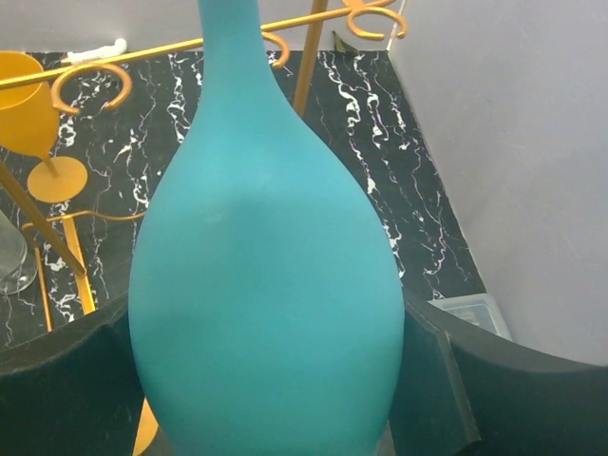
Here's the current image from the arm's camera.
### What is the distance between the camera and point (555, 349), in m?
0.449 m.

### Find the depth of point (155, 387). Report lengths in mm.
87 mm.

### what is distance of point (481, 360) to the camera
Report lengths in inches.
2.6 in.

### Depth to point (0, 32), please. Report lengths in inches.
23.6 in.

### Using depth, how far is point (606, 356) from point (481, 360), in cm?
42.3 cm.

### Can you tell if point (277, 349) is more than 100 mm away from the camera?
No.

